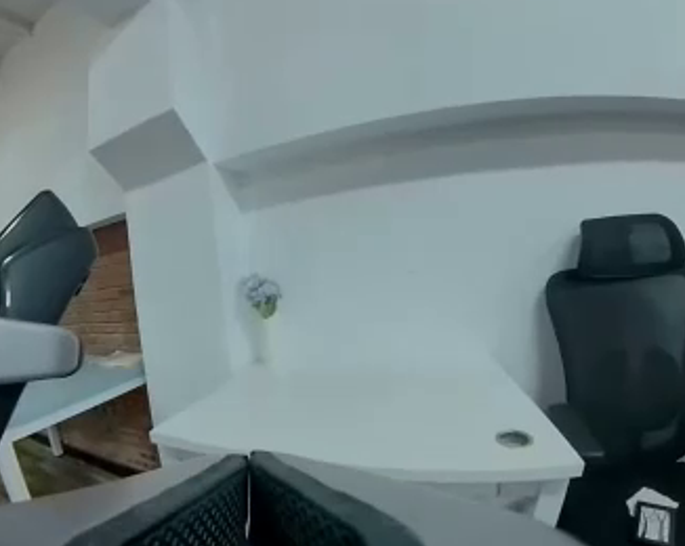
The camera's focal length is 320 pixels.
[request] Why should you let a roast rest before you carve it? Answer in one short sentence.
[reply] Resting helps the meat hold on to its juices when it is cut.
[request] How distant is pixel (263,395) from the white table at (372,412)? [centimeters]
[reply] 29.3 centimeters
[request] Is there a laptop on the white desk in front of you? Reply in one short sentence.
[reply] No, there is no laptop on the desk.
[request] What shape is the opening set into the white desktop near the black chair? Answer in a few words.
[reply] Round, like an oval from here
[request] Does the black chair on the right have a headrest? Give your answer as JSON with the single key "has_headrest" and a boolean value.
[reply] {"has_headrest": true}
